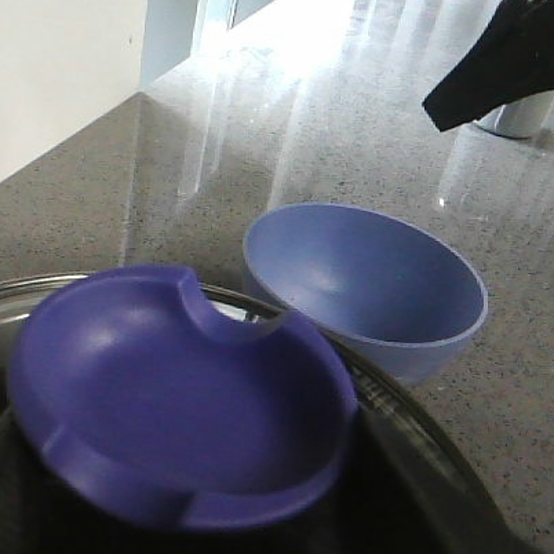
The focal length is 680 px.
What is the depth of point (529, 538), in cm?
35.3
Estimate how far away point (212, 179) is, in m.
0.62
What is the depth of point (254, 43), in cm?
97.6
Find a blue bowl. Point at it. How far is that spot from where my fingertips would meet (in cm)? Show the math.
Where the fingertips would meet: at (195, 457), depth: about 11.6 cm
Blue bowl: at (364, 272), depth: about 48.7 cm
Ahead = object depth - fingertip depth = 48.7 - 11.6 = 37.1 cm
Right of the fingertips: about 12.0 cm
Down from the fingertips: about -2.8 cm
Total distance = sqrt(ahead^2 + right^2 + down^2) = sqrt(37.1^2 + 12.0^2 + (-2.8)^2) = 39.1 cm
